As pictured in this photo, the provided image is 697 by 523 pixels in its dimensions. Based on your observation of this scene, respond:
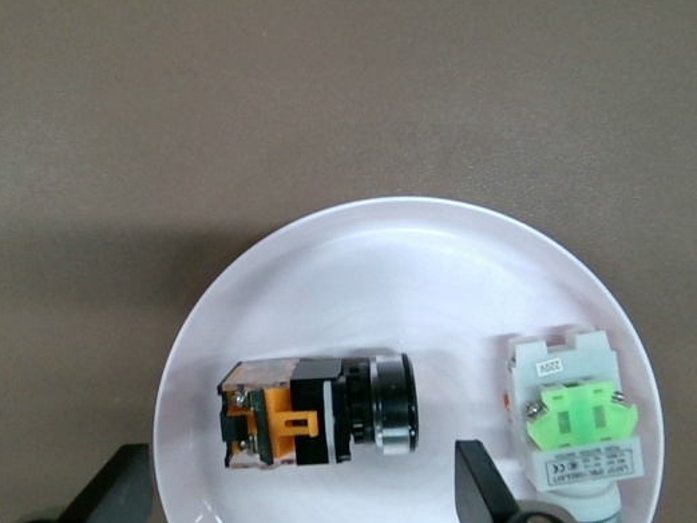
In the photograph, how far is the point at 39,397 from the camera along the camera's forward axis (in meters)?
0.204

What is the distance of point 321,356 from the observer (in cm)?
20.0

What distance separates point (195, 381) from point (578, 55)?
0.188 metres

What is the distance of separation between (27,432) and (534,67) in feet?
0.807

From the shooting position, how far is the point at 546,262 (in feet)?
0.620

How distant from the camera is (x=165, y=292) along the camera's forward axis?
202mm

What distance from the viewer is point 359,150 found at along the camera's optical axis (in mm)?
198

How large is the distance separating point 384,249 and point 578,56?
102 mm

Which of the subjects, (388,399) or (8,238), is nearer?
(388,399)

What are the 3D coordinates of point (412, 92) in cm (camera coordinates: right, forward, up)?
(2.4, 19.6, 6.4)

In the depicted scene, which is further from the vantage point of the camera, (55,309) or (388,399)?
(55,309)

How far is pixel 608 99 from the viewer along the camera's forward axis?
0.641 feet

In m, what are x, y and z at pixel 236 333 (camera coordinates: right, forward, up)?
(-0.043, 0.195, -0.027)

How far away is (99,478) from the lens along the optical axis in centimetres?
12.5

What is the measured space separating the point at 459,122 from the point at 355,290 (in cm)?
7.5

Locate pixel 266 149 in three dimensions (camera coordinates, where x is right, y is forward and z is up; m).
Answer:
(-0.031, 0.198, 0.043)

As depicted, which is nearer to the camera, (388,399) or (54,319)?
(388,399)

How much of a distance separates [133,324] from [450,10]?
0.564ft

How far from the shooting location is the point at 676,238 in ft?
0.651

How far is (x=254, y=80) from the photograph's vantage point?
0.644 feet

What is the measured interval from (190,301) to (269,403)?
0.057 m
